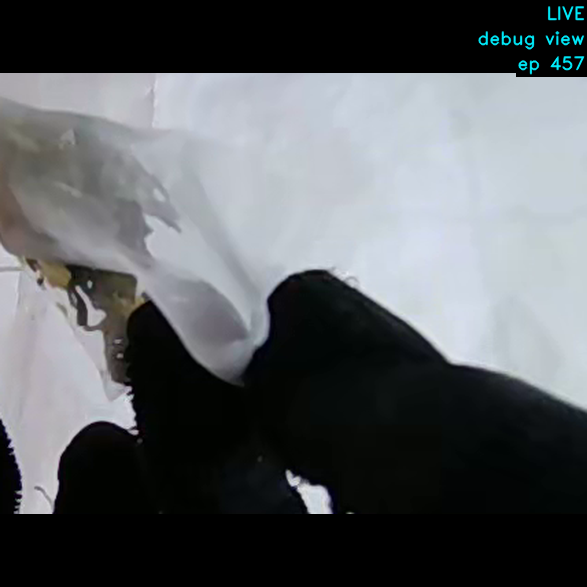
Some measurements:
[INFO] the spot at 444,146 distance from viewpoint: 52.0 cm
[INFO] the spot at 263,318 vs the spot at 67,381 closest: The spot at 263,318
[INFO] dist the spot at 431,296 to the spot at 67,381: 20.8 cm
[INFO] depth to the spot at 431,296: 45.3 cm
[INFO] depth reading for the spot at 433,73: 55.8 cm
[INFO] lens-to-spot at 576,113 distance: 54.2 cm
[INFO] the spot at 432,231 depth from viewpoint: 48.1 cm
